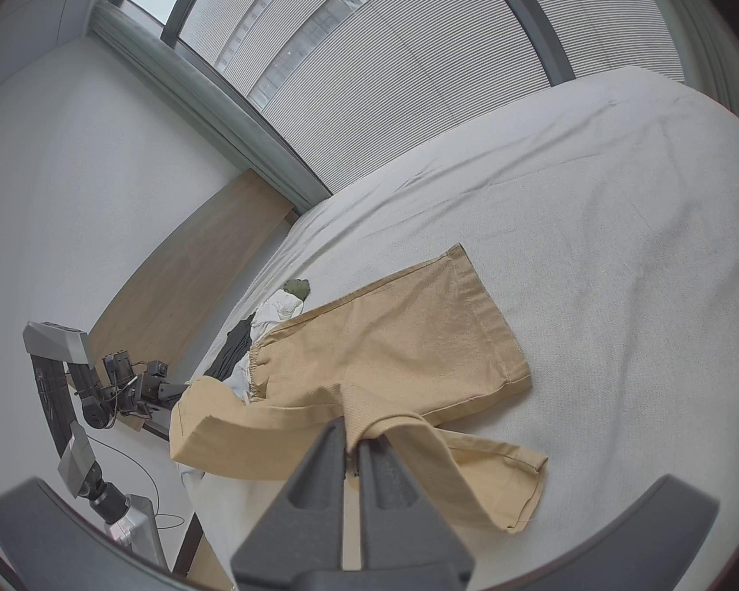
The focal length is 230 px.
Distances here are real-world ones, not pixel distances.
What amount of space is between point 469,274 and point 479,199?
0.655ft

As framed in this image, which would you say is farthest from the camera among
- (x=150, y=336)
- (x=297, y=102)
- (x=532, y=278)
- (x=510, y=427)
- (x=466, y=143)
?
(x=297, y=102)

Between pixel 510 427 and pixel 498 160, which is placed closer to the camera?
pixel 510 427

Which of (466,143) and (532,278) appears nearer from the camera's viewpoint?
(532,278)

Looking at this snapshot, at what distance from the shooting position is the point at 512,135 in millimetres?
465

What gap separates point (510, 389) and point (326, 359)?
252mm

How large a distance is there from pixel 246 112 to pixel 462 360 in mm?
1573

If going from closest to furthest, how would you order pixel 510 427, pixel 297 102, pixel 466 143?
pixel 510 427
pixel 466 143
pixel 297 102

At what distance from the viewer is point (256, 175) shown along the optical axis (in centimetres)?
124.5

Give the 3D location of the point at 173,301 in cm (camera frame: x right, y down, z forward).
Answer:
(-86.9, 2.5, 81.5)

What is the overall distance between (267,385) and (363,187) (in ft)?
2.858

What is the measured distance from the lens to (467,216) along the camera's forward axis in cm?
37.7

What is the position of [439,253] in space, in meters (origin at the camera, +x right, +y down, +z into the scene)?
(0.114, -0.067, 0.365)

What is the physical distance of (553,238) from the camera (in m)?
0.243

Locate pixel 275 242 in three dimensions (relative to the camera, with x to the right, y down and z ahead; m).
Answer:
(-0.567, -0.324, 1.310)

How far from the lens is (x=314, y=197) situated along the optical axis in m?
1.333

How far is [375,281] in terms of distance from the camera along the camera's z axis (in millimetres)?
406

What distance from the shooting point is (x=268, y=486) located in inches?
9.95

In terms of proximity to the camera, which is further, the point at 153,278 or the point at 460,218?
the point at 153,278

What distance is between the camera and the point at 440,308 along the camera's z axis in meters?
0.279

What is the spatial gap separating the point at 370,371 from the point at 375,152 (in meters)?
1.206

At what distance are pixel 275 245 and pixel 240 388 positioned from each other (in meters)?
1.018

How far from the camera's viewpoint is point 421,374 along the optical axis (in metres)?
0.236
